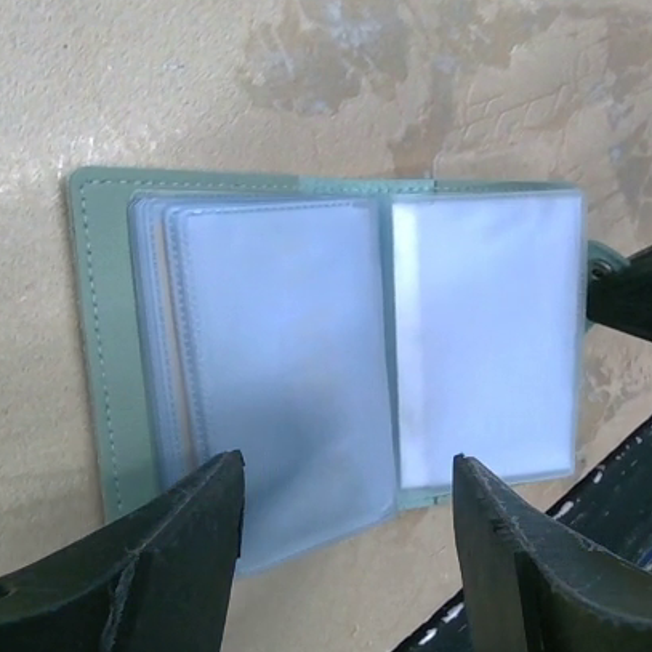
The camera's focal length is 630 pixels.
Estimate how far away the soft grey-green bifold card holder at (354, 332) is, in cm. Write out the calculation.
True size ≈ 14.4 cm
Edge pixels: (88, 367), (577, 384)
Size in pixels = sqrt((577 - 88)^2 + (384 - 367)^2) = 489 px
Depth = focal length * true size / size in pixels = 630 * 14.4 / 489 = 18.6 cm
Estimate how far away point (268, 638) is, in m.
0.184
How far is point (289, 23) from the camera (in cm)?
16.5
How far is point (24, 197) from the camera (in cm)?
13.4
